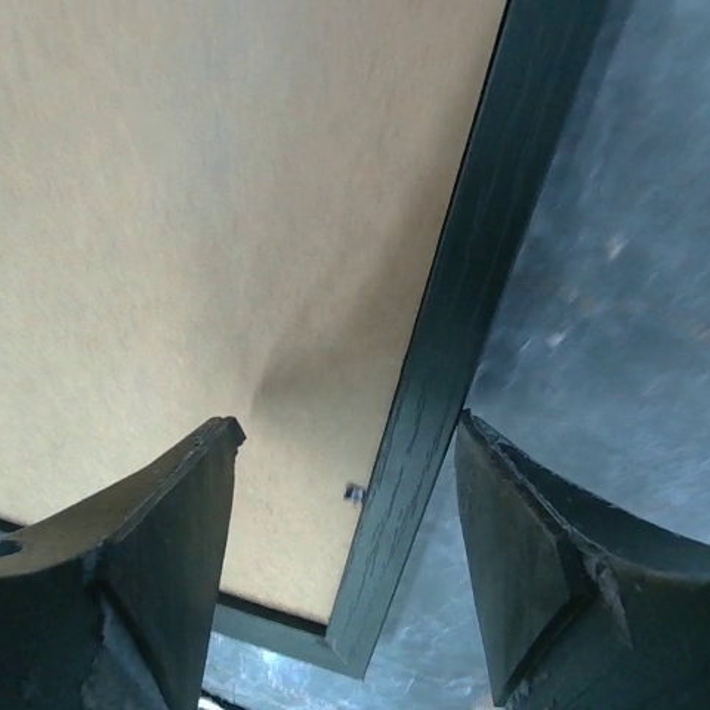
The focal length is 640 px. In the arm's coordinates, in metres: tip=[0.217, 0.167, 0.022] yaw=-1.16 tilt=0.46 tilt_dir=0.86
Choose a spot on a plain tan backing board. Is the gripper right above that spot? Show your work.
Plain tan backing board: at (85, 206)
Going straight down, the gripper lands at: (356, 397)
Error right in the image ~ -0.067 m
Error up in the image ~ 0.047 m
Image right, in the arm's axes = (cos(yaw), sin(yaw)) = (cos(-1.16), sin(-1.16)) = (0.399, -0.917)
Image up, in the arm's axes = (-sin(yaw), cos(yaw)) = (0.917, 0.399)
Move = error right * image right + error up * image up = -0.067 * (0.399, -0.917) + 0.047 * (0.917, 0.399) = (0.016, 0.080) m
Target = tip + move = (0.217, 0.167) + (0.016, 0.080) = (0.233, 0.247) m
Length of the move = sqrt(0.016**2 + 0.080**2) = 0.082 m
Lined up (within 0.02 m)? 0.082 >= 0.02, so no
